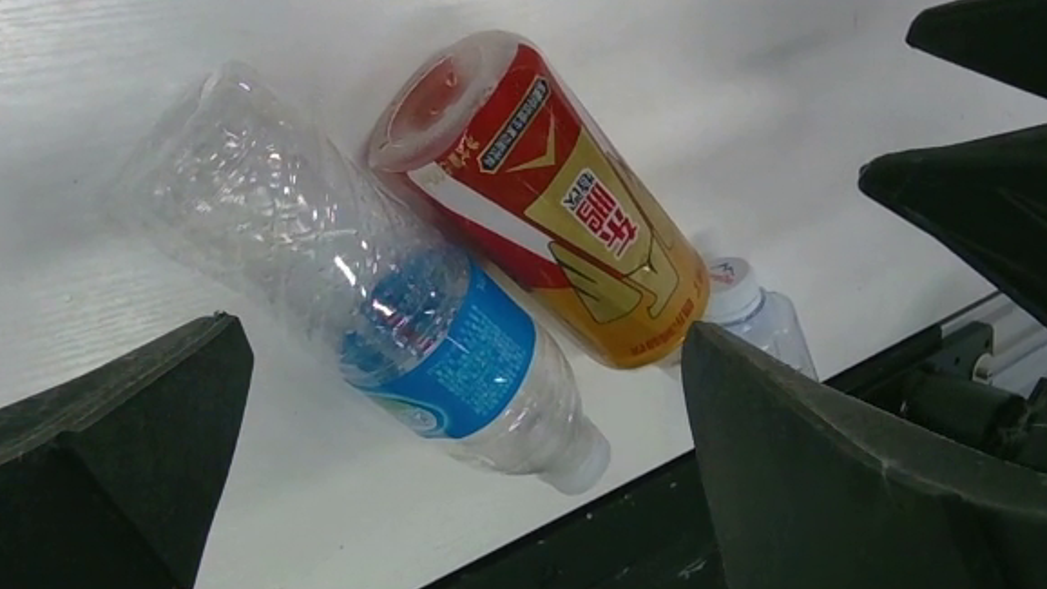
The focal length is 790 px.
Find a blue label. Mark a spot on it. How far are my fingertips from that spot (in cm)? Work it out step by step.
Where the fingertips would meet: pixel (461, 334), depth: about 14.9 cm
Blue label: pixel (451, 392), depth: about 27.0 cm
Forward = object depth - fingertip depth = 27.0 - 14.9 = 12.1 cm
Right of the fingertips: about -0.7 cm
Down from the fingertips: about 3.3 cm
Total distance = sqrt(forward^2 + right^2 + down^2) = sqrt(12.1^2 + (-0.7)^2 + 3.3^2) = 12.6 cm
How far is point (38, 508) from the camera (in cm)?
8.2
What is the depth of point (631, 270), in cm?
30.0
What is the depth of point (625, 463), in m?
0.406
